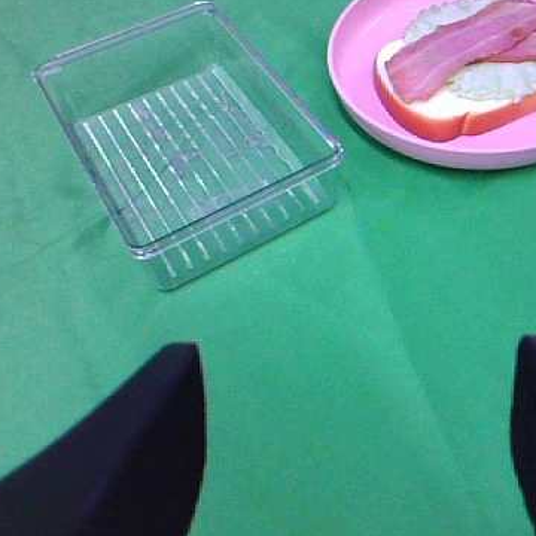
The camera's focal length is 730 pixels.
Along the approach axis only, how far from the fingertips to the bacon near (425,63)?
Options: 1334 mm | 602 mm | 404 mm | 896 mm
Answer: 404 mm
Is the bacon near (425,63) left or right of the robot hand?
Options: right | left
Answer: right
